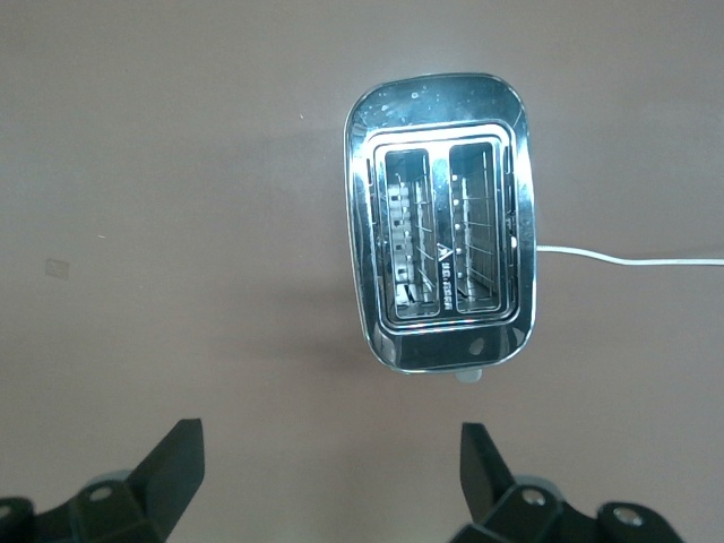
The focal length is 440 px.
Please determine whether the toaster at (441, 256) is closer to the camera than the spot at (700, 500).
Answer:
Yes.
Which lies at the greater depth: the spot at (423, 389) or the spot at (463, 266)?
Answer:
The spot at (423, 389).
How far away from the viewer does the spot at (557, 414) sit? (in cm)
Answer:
58.1cm.
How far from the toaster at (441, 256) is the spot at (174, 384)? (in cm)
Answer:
41.1cm.
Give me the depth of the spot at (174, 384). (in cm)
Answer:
57.5cm.
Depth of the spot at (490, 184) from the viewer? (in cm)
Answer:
36.6cm.
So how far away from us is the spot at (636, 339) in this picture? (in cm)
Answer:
56.5cm.
